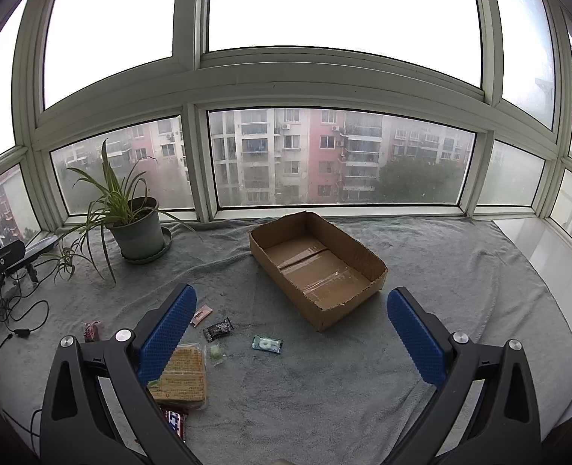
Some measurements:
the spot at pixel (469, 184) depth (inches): 23
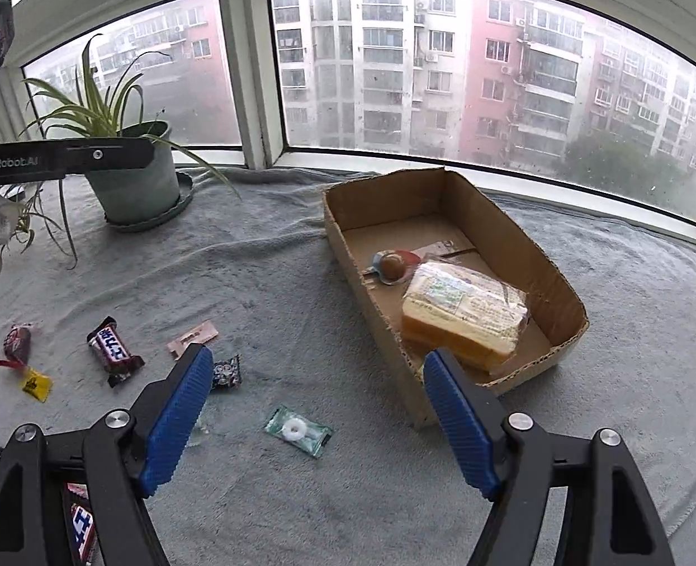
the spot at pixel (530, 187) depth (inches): 18
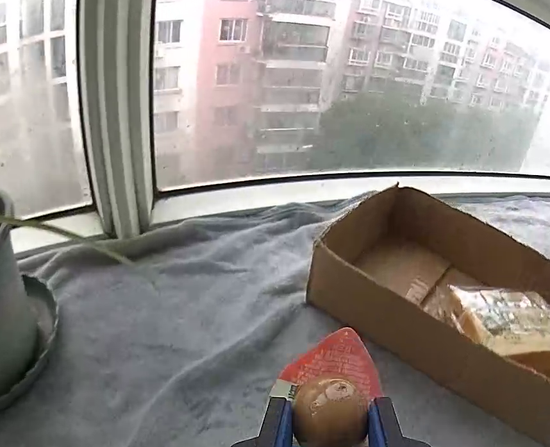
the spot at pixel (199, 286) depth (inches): 13
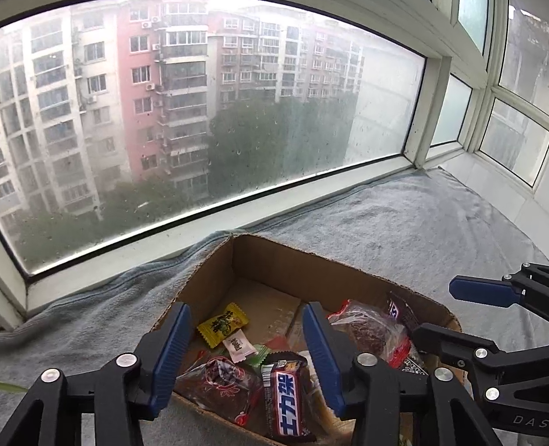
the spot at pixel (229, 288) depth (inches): 11
